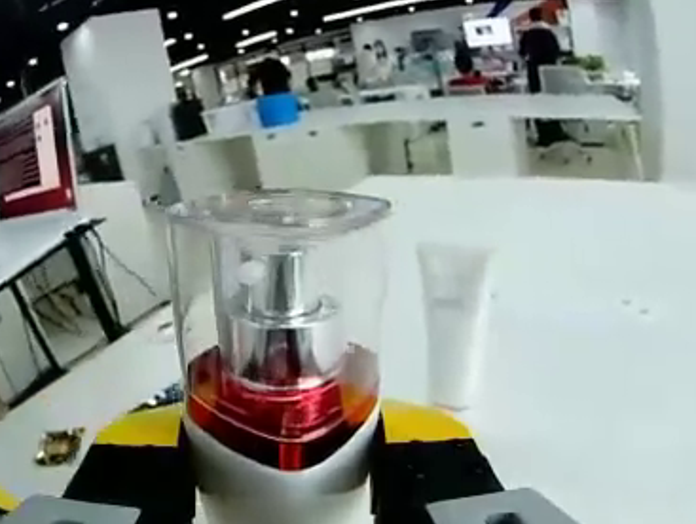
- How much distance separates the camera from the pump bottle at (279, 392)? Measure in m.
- 0.075 meters
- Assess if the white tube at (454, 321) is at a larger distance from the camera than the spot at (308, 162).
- no
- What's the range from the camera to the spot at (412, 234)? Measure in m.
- 0.792 meters
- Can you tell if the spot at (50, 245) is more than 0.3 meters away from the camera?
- yes
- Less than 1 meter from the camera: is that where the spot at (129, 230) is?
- no
